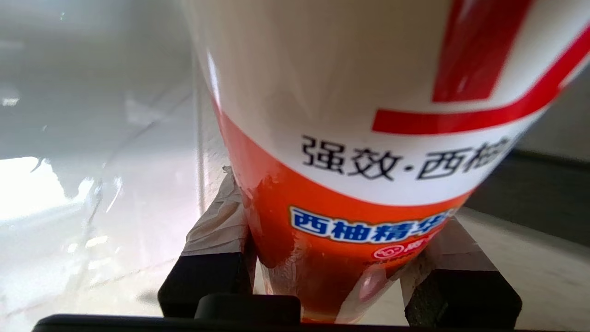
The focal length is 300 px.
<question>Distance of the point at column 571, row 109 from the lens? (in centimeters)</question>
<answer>31.6 centimeters</answer>
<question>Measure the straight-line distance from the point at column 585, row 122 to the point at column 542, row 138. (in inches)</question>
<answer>1.4 inches</answer>
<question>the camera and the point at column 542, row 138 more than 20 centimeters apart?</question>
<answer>Yes</answer>
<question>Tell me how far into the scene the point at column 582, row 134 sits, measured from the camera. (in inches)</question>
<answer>12.3 inches</answer>
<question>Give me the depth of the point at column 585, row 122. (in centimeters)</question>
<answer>31.0 centimeters</answer>
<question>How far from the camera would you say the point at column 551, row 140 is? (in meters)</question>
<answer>0.329 meters</answer>
